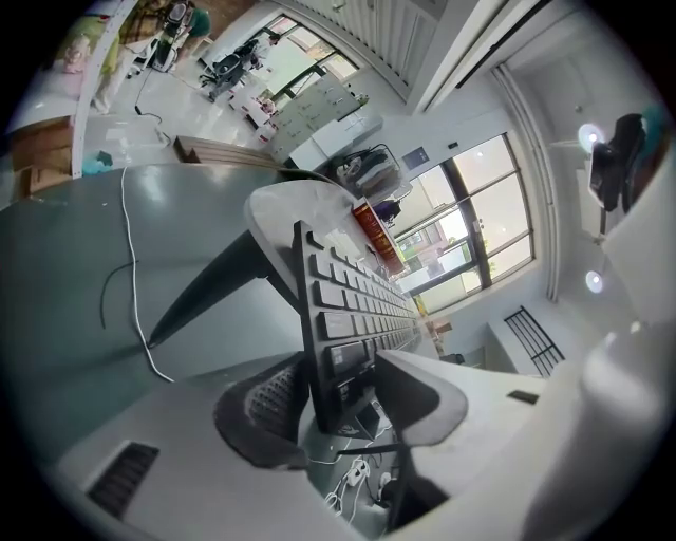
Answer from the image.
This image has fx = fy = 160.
(1) I'm trying to tell which is farther from the camera, the point at (361, 223) or the point at (317, 163).
Solution: The point at (317, 163), I'd say.
(2) How much distance lies between the point at (462, 351) and the point at (317, 163), point to point?
Solution: Approximately 6.61 m.
(3) For the point at (412, 282) and the point at (210, 150), how much farther from the camera is the first?
Solution: The point at (412, 282) is 2.81 m farther back.
(4) checking depth order, the point at (462, 351) or the point at (378, 163) nearer the camera?
Solution: The point at (378, 163) is closer to the camera.
(5) The point at (445, 241) is how far from the point at (361, 223)?
Solution: About 3.79 m apart.
(6) Determine whether the point at (445, 241) is located at a distance greater than 8.3 m from the camera.
Solution: no
(7) Between the point at (210, 150) and the point at (378, 163), what's the distance?
Solution: That's roughly 2.33 m.
